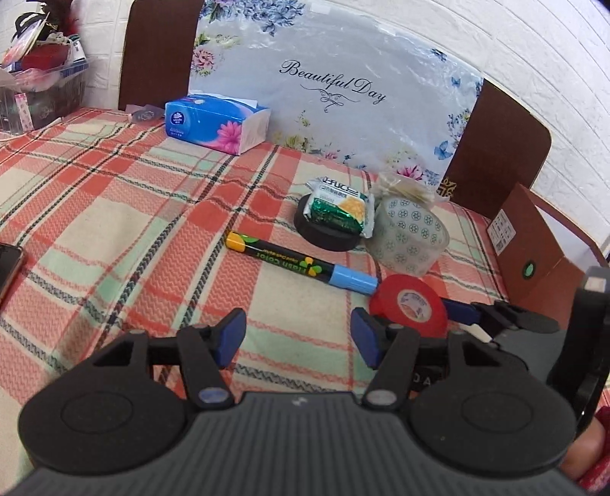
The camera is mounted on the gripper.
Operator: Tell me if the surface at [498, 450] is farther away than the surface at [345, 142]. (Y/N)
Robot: N.
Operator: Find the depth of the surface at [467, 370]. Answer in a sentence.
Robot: Relative to the camera, the surface at [467, 370] sits at a depth of 0.062 m.
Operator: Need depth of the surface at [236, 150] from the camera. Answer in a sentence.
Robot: In camera coordinates, the surface at [236, 150] has a depth of 0.373 m.
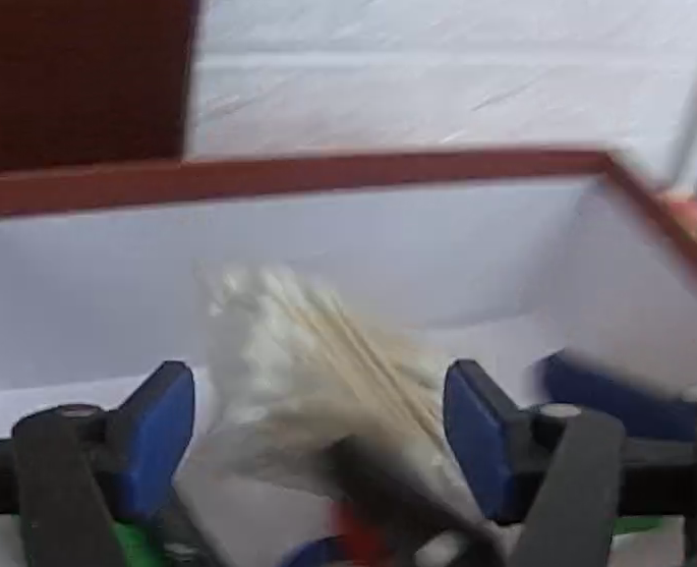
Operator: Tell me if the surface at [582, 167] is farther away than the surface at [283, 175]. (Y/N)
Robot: Y.
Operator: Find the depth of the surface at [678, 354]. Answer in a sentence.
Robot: Relative to the camera, the surface at [678, 354] sits at a depth of 0.304 m.
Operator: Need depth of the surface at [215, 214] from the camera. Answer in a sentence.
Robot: In camera coordinates, the surface at [215, 214] has a depth of 0.269 m.
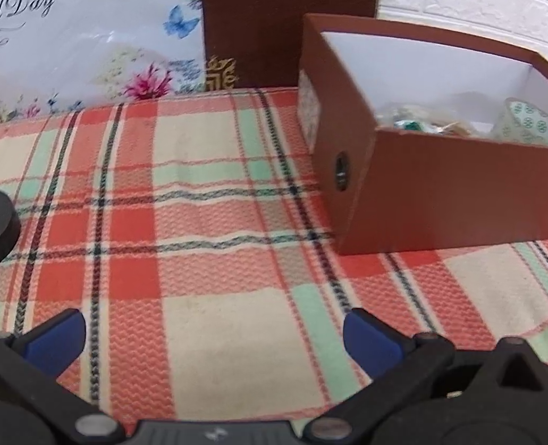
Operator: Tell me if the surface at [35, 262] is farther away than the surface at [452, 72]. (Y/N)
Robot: N.
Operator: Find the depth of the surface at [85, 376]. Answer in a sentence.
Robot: Relative to the camera, the surface at [85, 376] sits at a depth of 0.188 m.
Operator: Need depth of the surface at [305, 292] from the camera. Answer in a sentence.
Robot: In camera coordinates, the surface at [305, 292] has a depth of 0.248 m.
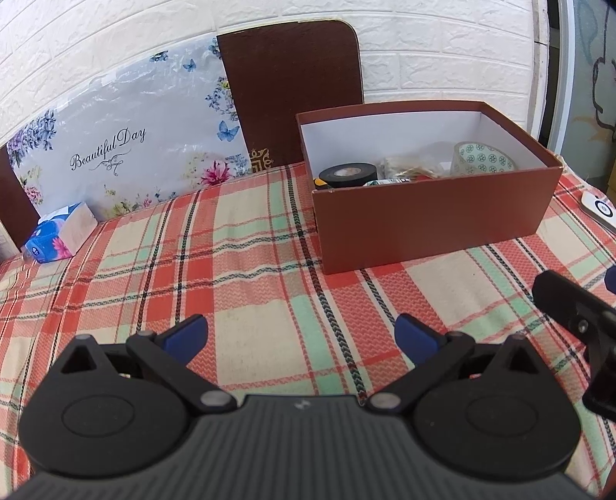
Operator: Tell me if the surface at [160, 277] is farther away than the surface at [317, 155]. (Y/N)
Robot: N.
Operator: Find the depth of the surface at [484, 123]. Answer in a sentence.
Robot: Relative to the camera, the surface at [484, 123] sits at a depth of 0.335 m.
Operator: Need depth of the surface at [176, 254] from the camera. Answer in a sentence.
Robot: In camera coordinates, the surface at [176, 254] has a depth of 0.348 m.
